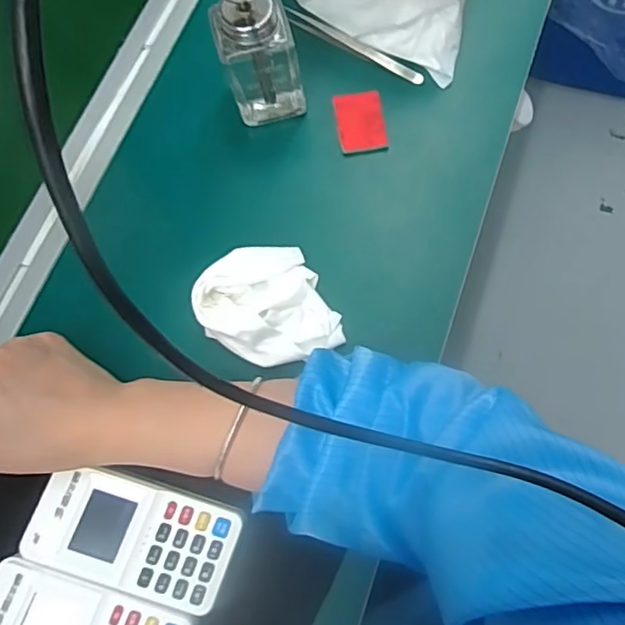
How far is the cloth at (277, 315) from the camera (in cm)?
40.3
